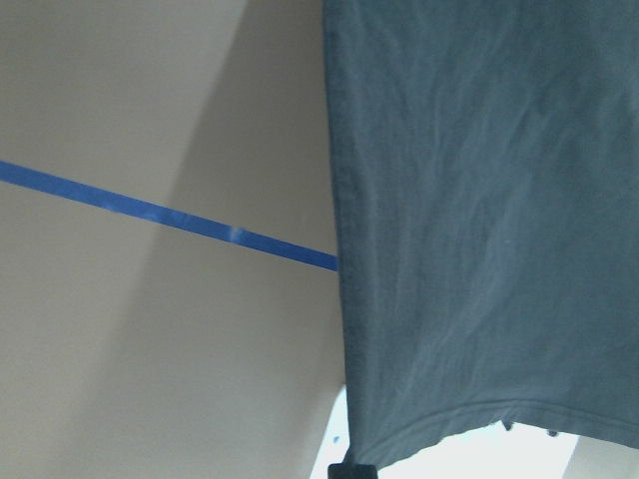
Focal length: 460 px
in the picture how much farther away pixel [212, 459] is than pixel [78, 84]
(Unit: cm) Digits only.
5.8
Depth reading at pixel [288, 209]? (Unit: cm) Digits only.
30.0
Estimate the distance that separates pixel [212, 459] and pixel [78, 84]. (Unit: cm) Digits only.
24.6
Tell me how far it is between pixel [73, 203] and pixel [306, 150]. (Unit: cm) Digits only.
13.8
In this photo, does pixel [306, 150] lie less than 40 cm from the point the shot was taken from?
yep
I need to know: is pixel [86, 428] over 20 cm from the camera?
yep
